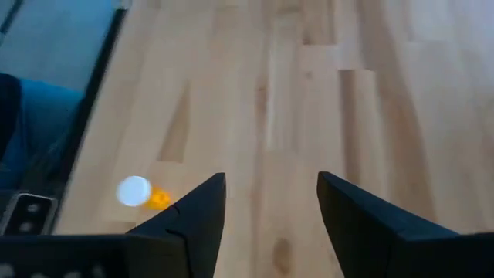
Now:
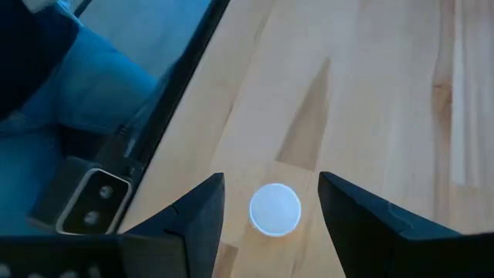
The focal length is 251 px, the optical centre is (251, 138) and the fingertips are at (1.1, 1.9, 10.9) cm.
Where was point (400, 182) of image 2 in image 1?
[236, 158]
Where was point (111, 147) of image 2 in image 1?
[32, 177]
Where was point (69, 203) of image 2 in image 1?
[4, 221]
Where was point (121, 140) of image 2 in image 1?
[40, 170]
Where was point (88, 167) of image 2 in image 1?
[13, 194]
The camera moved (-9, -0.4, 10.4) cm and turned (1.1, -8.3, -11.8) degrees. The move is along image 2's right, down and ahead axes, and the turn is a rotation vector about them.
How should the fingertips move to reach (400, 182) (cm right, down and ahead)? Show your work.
Same point in image 1: (236, 158)
Lens distortion: small
Corrected for the turn = (236, 158) rotated by (-1.1, 8.3, 11.8) degrees = (268, 163)
Parallax in x = 268 - 400 = -132 px
Pixels from centre = 268 - 251 = 17 px
Depth = (focal length * move right - pixels from centre * move ahead) / parallax = (251 * (-9) - 17 * 10.4) / (-132) = (-2259 - 176.8) / (-132) = -2435.8 / (-132) = 18.5 cm
Right of the camera = (x - centre x) * depth / focal length = (400 - 251) * 18.5 / 251 = 11.0 cm
Down from the camera = (y - centre y) * depth / focal length = (182 - 138) * 18.5 / 251 = 3.2 cm
From the fingertips = (right, down, depth) - fingertips = (11.0, 3.2, 18.5) - (1.1, 1.9, 10.9) = (9.9, 1.3, 7.6) cm
Between the fingers? no
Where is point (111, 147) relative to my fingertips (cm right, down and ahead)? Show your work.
Same point in image 1: (32, 177)
Lens distortion: small, but there's too little parallax to triangulate reliably
Estimated depth ~ 18.0 cm
Right of the camera ~ -10.2 cm
Down from the camera ~ 0.7 cm
From the fingertips = (right, down, depth) - fingertips = (-10.2, 0.7, 18.0) - (1.1, 1.9, 10.9) = (-11.3, -1.2, 7.1) cm
Between the fingers? no
